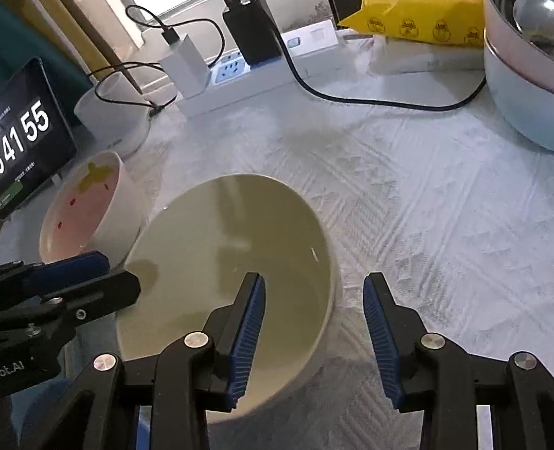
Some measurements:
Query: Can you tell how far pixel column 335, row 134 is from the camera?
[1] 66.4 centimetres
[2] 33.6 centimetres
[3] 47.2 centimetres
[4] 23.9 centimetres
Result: [4]
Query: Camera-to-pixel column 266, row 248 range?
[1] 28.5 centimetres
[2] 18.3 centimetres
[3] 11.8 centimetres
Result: [2]
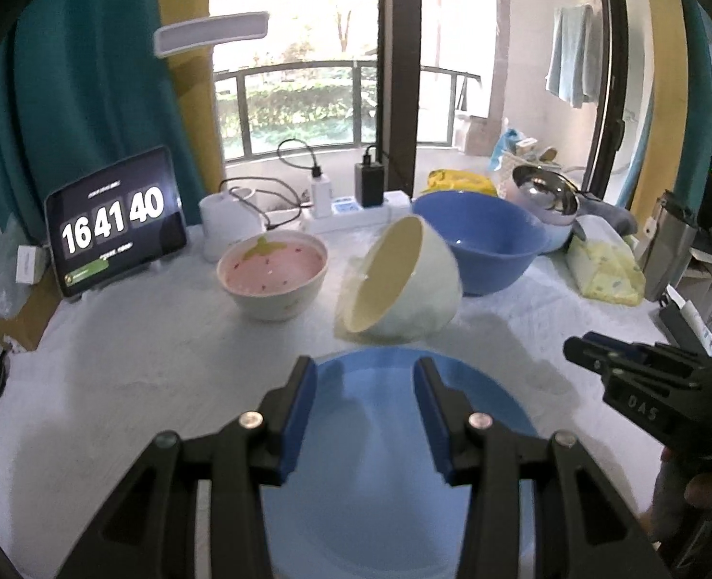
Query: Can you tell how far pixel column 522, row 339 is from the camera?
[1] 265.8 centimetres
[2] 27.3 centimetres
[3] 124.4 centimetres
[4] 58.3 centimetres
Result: [2]
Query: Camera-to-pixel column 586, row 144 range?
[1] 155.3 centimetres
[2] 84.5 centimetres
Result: [1]
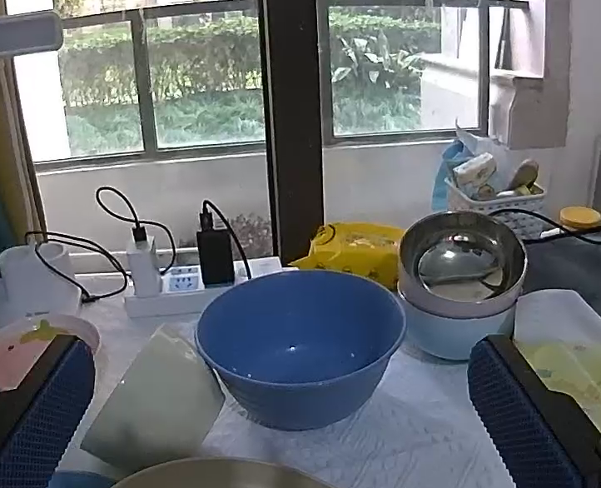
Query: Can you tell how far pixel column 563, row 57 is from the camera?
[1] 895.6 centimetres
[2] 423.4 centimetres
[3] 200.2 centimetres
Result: [3]
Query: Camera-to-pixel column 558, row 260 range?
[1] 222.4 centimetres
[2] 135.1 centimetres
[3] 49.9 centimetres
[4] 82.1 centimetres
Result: [3]
